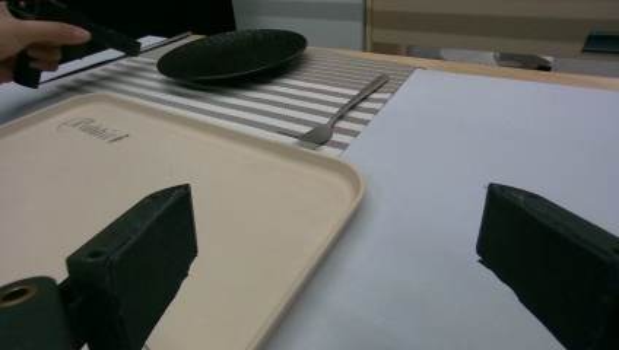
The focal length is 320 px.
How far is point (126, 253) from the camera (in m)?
0.062
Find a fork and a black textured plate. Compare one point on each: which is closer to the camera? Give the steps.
Fork: at (318, 134), depth ≈ 28.5 cm
Black textured plate: at (231, 54), depth ≈ 46.8 cm
Comparison: 28.5 < 46.8
Closer to the camera: fork
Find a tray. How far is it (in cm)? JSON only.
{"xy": [104, 149], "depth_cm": 29.5}
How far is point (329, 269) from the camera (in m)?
0.177
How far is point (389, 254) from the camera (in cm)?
18.1
